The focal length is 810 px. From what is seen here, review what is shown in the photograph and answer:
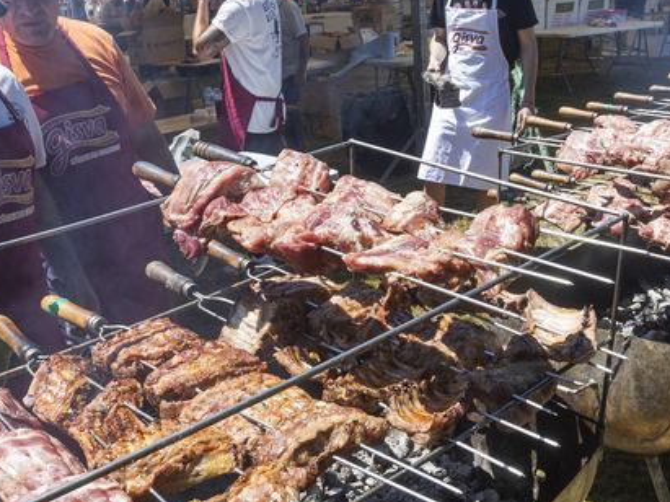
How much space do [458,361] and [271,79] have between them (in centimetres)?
502

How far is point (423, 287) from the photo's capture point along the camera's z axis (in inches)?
108

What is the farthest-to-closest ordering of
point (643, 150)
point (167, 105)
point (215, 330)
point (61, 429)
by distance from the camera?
point (167, 105) → point (215, 330) → point (643, 150) → point (61, 429)

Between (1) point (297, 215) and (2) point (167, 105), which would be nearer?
(1) point (297, 215)

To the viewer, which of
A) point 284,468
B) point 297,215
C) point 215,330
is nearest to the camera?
point 284,468

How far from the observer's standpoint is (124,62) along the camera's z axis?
4.77 metres

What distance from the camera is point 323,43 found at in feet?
45.2

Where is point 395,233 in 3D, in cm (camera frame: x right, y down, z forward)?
(23, -6, 308)

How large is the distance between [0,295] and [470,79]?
174 inches

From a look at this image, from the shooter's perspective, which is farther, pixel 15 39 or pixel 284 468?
pixel 15 39

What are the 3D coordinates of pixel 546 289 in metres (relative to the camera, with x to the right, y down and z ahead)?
(1.19, 0.22, 4.52)

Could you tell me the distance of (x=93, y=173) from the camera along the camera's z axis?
4415 mm

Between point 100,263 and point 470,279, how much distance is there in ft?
7.82

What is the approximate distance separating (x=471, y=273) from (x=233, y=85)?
4866mm

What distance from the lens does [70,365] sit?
111 inches

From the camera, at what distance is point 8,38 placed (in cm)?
425

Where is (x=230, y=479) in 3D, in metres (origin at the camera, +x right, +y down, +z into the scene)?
(-0.36, 0.81, 2.81)

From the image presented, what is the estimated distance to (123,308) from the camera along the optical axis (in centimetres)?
439

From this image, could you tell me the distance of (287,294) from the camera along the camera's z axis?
2990 mm

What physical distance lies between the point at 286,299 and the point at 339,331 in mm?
258

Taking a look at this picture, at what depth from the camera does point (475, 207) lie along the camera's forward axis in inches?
383

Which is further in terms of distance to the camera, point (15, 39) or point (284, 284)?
point (15, 39)

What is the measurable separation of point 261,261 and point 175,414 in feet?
2.99
